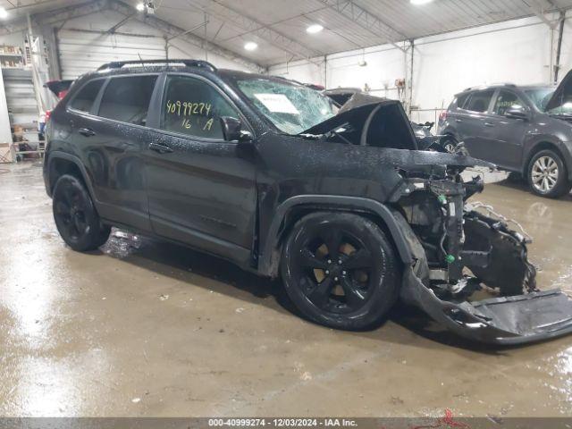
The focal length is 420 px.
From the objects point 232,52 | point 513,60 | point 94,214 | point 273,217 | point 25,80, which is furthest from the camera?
point 232,52

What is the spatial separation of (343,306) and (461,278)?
75 cm

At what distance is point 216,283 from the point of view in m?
3.34

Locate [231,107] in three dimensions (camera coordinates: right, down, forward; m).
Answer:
(-0.37, -0.73, 2.85)

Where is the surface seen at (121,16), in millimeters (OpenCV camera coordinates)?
(-7116, -8543, 18000)

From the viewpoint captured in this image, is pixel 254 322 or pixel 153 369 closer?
pixel 153 369

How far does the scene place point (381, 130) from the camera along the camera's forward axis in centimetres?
274

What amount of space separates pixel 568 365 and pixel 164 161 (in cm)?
283

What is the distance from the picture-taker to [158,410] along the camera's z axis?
1.87m

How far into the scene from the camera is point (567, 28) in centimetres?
1076

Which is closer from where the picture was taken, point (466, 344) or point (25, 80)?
point (466, 344)

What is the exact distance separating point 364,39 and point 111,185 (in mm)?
15022

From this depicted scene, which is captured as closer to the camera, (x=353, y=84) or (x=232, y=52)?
(x=353, y=84)

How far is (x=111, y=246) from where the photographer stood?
4305mm

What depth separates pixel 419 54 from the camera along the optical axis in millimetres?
14984

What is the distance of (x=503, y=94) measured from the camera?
728cm

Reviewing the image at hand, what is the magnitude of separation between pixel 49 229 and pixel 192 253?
211 centimetres

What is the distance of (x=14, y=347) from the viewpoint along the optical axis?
244cm

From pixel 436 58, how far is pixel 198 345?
14.6 metres

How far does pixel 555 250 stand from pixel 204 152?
3.52m

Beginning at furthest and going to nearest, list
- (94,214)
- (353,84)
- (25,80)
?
1. (353,84)
2. (25,80)
3. (94,214)

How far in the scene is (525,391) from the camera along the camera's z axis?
2000 millimetres

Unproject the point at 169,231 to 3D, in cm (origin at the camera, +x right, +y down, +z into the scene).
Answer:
(-90, 13, 321)
